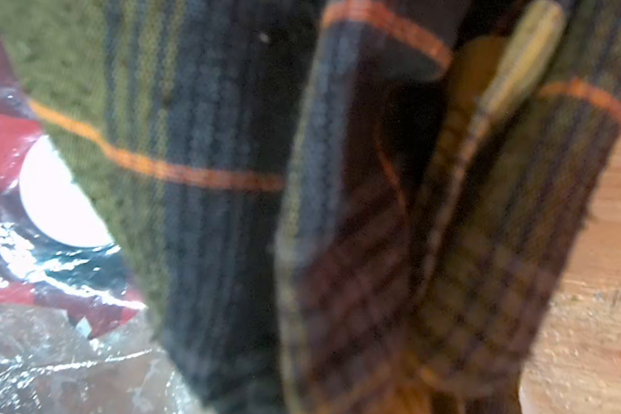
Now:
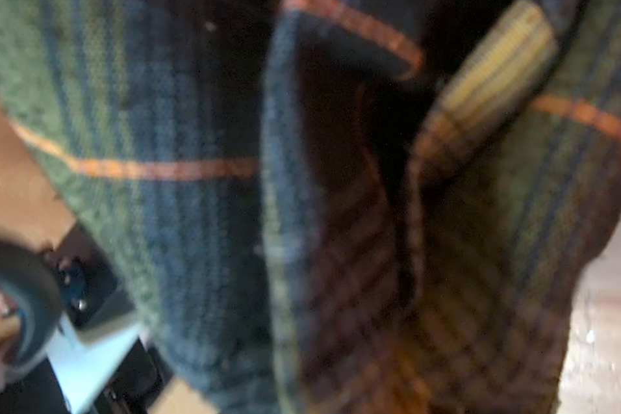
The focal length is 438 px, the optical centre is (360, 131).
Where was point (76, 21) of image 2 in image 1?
moved
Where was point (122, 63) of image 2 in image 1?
moved
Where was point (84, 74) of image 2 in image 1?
moved
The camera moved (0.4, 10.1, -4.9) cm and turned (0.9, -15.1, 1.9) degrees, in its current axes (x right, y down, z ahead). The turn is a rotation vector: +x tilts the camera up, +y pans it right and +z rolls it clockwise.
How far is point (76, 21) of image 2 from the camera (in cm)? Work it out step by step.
Match in image 1: it moved, so can't triangulate
Depth by eye ~ 5.2 cm
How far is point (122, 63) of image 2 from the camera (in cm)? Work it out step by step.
Match in image 1: it moved, so can't triangulate
Depth by eye ~ 5.3 cm
